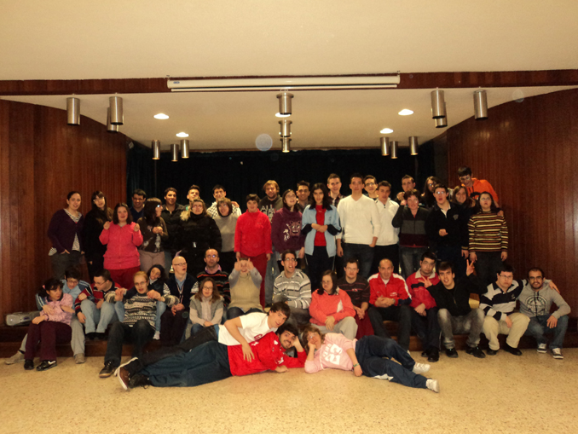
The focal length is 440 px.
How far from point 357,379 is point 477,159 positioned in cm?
387

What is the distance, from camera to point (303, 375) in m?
3.62

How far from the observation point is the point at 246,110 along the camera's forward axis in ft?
18.5

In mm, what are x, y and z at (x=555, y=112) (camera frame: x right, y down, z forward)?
(2975, -1170, 4870)

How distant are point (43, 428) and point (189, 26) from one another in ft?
9.58

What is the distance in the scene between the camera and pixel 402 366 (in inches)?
136

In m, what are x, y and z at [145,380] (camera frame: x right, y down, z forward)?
(-1.12, 1.28, 3.40)

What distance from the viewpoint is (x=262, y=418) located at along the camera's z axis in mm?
2817

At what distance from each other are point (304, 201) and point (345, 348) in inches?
85.1

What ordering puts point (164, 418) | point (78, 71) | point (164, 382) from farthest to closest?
1. point (78, 71)
2. point (164, 382)
3. point (164, 418)

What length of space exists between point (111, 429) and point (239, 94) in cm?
352

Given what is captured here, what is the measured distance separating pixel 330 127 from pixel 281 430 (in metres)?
5.01

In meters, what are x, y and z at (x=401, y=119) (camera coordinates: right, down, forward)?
(1.65, -1.41, 6.36)

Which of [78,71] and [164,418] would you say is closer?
[164,418]

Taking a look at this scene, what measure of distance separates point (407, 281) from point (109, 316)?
119 inches

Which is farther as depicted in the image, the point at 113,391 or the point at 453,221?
the point at 453,221

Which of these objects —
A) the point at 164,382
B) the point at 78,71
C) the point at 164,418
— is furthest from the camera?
the point at 78,71

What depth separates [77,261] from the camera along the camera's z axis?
4.96 meters

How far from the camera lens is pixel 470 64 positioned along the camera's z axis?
426 centimetres

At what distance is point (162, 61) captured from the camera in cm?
404

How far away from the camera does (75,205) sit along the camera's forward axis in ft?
16.2

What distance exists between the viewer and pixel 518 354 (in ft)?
13.4

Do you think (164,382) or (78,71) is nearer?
(164,382)
